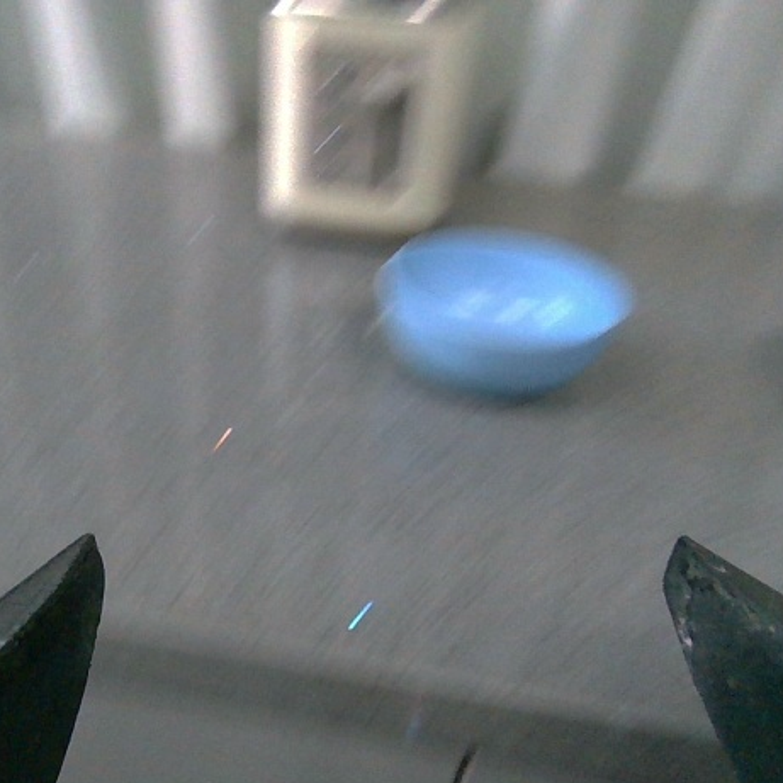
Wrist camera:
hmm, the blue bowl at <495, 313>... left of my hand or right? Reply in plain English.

Relative to the end effector, the blue bowl at <495, 313> falls on the right.

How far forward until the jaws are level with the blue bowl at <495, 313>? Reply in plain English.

Only counting the approach direction, the blue bowl at <495, 313> is forward of the fingertip plane by 33.8 cm.

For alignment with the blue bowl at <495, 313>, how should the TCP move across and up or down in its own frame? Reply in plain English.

The in-plane displacement from the gripper axis to the blue bowl at <495, 313> amounts to 11.1 cm to the right and 9.2 cm down.

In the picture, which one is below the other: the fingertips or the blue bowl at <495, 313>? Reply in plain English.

In the picture, the fingertips are below the blue bowl at <495, 313>.

